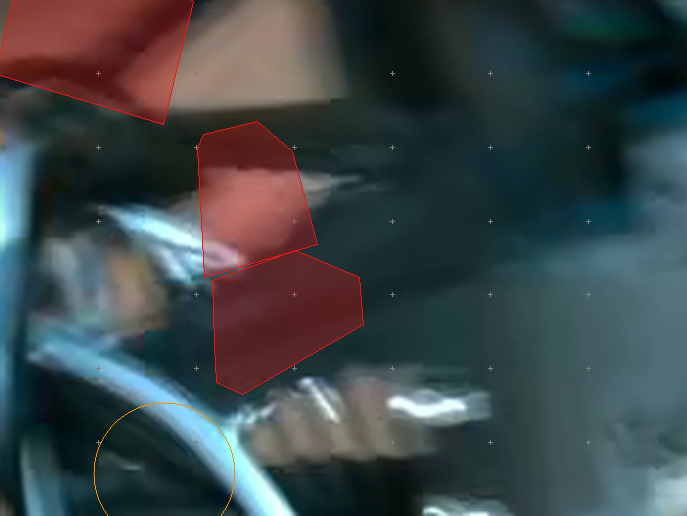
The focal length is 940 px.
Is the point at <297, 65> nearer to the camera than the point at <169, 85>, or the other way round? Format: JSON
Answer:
{"result": "point at <169, 85>"}
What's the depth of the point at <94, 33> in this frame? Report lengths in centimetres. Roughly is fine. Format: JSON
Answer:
{"result_cm": 28}
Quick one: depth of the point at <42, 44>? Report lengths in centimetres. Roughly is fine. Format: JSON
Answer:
{"result_cm": 26}
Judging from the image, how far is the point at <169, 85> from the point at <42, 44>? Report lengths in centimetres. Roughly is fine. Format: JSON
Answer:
{"result_cm": 4}
